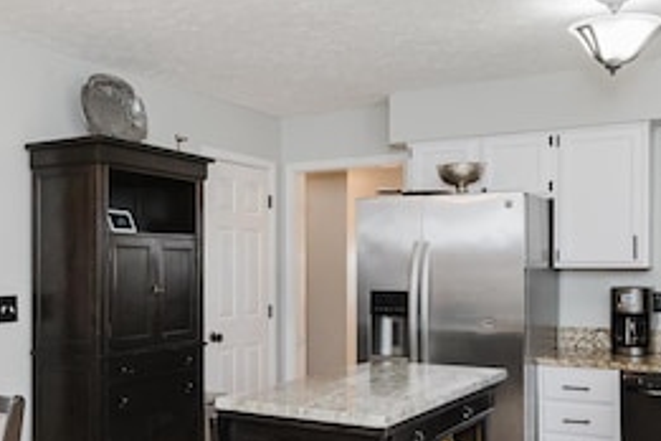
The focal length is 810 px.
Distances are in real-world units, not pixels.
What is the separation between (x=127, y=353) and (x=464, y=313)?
1764mm

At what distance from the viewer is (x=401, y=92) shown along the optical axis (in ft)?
16.6

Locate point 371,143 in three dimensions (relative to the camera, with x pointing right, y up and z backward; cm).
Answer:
(24, 50, -551)

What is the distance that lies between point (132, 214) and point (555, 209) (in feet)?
7.60

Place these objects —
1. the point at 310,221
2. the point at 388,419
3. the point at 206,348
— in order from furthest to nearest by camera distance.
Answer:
the point at 310,221, the point at 206,348, the point at 388,419

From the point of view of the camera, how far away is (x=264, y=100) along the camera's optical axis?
17.0ft

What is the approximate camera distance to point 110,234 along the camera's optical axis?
11.6 feet

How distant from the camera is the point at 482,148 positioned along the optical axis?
16.1 ft

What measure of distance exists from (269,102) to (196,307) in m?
1.69

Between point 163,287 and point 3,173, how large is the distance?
932 millimetres

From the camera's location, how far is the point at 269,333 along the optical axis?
217 inches

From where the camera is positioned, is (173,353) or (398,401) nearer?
(398,401)

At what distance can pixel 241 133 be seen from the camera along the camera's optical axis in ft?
17.5

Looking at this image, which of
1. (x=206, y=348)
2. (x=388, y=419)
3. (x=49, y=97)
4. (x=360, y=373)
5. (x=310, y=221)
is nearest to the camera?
(x=388, y=419)

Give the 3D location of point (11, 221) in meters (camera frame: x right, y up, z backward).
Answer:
(-1.46, 0.00, -3.54)

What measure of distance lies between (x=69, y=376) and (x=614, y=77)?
3.16m

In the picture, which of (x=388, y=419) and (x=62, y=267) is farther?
(x=62, y=267)

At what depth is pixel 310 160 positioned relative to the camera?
5729 millimetres

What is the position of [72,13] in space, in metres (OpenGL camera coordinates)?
(-1.09, 0.87, -3.33)

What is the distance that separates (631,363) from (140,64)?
113 inches

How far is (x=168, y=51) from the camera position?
4.00m

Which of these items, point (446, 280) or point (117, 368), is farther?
point (446, 280)

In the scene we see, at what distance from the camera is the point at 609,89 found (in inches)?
182
